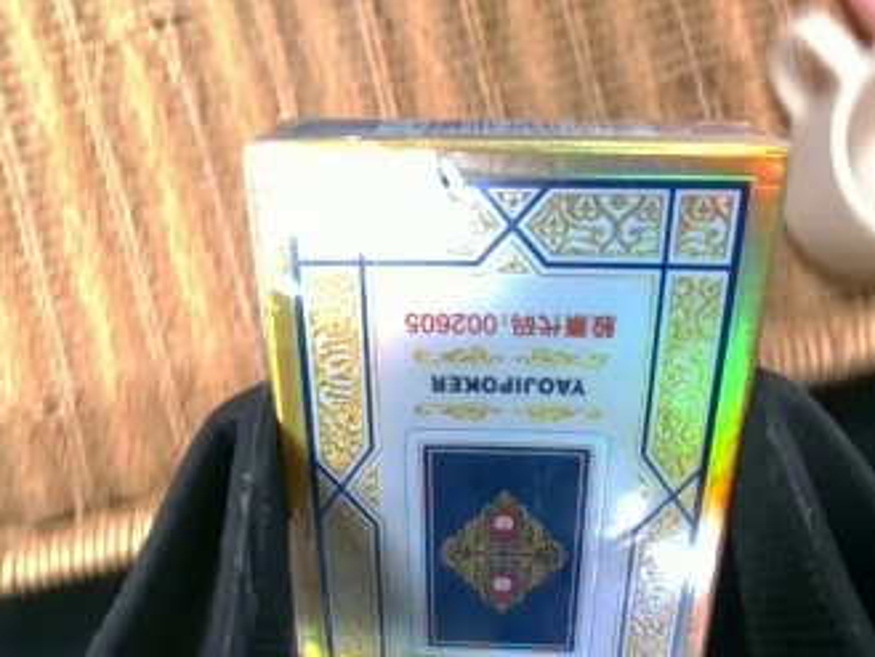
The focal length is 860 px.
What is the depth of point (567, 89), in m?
0.247
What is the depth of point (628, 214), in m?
0.092
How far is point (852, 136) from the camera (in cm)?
21.5
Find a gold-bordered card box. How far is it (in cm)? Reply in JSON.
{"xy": [514, 264], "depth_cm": 9.5}
